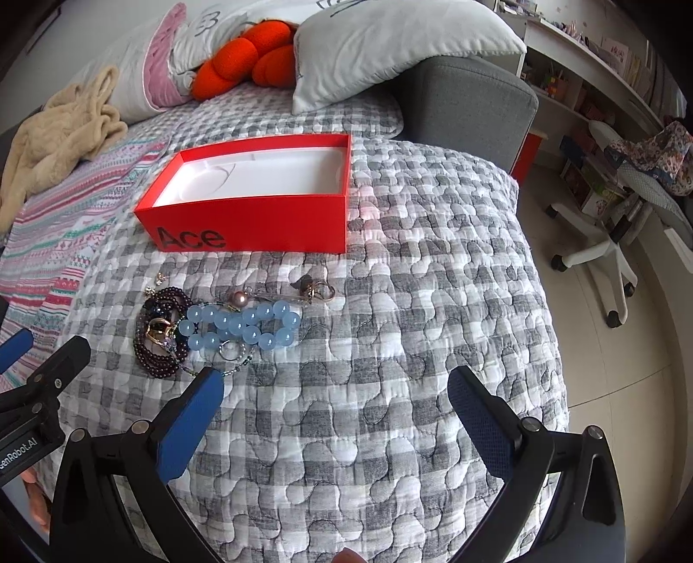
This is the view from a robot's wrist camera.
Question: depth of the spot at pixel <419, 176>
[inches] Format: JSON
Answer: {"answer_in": 10.4}

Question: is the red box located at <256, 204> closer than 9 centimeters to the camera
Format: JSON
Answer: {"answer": false}

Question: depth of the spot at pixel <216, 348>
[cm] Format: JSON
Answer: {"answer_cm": 16.6}

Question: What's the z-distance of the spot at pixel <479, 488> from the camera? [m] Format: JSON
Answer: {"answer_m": 0.113}

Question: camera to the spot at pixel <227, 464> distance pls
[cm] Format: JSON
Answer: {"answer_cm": 12.5}

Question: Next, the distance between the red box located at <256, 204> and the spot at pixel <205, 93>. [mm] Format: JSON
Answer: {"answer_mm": 688}

